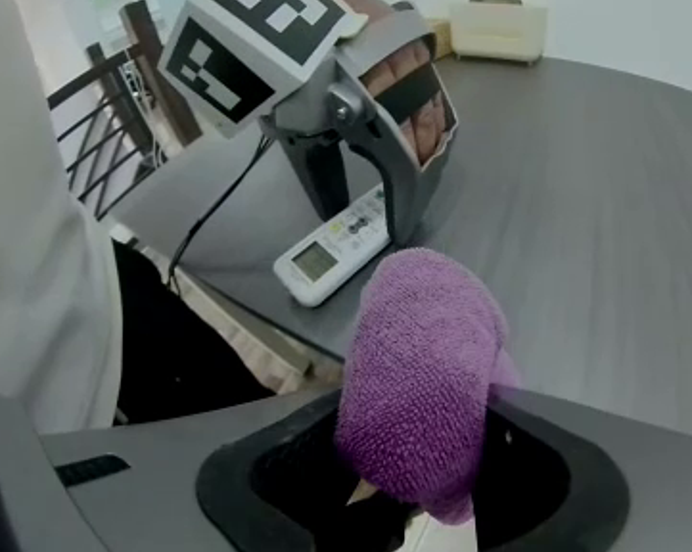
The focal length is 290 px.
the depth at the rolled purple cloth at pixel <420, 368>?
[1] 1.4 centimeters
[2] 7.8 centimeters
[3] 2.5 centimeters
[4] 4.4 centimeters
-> 2
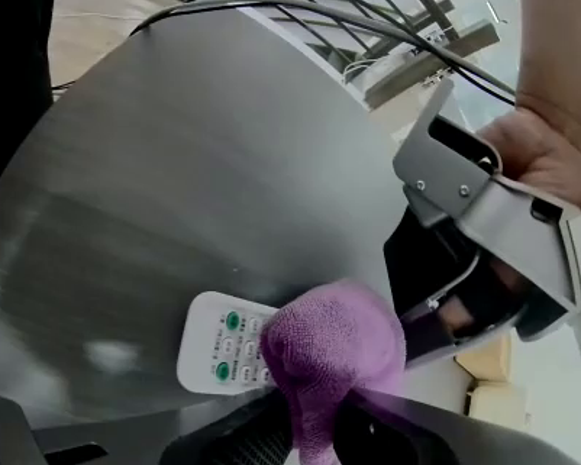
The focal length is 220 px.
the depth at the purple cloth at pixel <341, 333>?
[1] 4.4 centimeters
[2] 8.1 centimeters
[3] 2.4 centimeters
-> 2
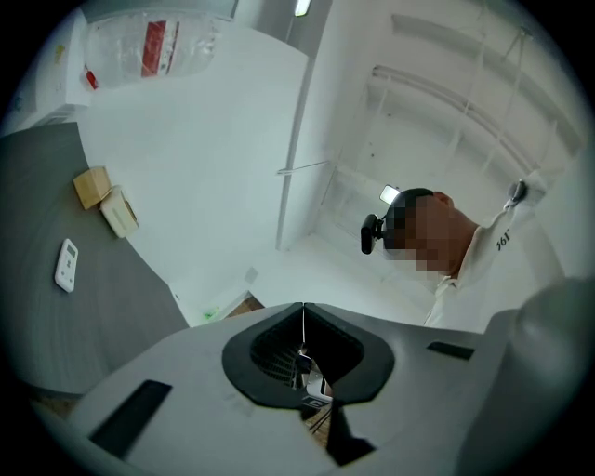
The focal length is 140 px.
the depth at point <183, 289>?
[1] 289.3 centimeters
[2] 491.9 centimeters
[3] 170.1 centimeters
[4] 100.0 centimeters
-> 4
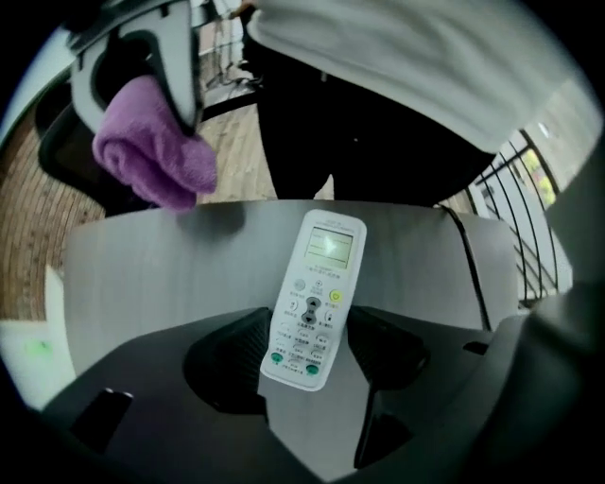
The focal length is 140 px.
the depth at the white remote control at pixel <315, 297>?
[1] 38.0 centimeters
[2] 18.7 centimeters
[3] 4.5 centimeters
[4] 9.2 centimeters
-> 4
